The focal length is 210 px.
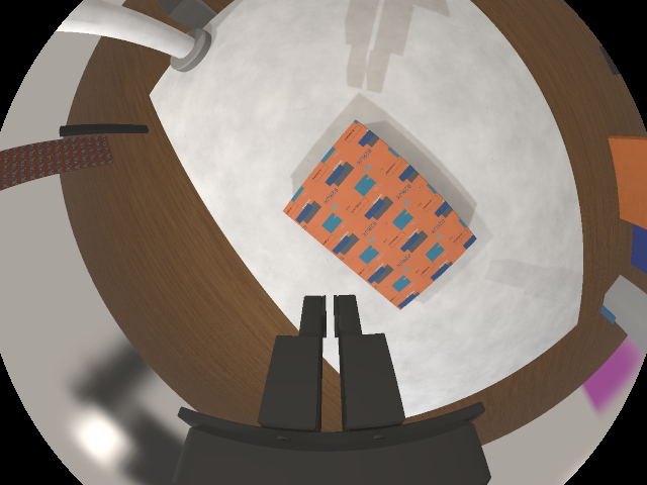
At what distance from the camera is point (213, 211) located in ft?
1.005

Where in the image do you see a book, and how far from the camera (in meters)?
[379,216], 0.229 meters

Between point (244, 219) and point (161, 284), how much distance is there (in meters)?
1.816

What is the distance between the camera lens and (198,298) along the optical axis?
54.86 inches

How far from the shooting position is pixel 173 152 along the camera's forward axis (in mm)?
1053

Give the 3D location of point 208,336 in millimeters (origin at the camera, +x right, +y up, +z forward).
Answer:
(-996, -821, 1536)

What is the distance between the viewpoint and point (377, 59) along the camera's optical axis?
19.2 centimetres

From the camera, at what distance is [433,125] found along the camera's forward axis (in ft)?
0.684

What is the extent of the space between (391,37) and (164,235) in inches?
67.20

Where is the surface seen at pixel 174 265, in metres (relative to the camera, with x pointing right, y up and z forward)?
(-1.143, -0.174, 1.348)

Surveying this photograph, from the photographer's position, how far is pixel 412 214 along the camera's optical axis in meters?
0.220

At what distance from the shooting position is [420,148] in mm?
222

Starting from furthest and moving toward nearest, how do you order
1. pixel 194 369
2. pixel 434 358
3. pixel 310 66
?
pixel 194 369 → pixel 434 358 → pixel 310 66

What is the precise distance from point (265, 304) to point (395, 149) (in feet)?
4.017

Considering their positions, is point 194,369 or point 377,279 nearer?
point 377,279

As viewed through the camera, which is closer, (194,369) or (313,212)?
(313,212)

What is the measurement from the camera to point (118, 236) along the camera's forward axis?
1.479 meters

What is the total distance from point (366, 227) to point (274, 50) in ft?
0.929
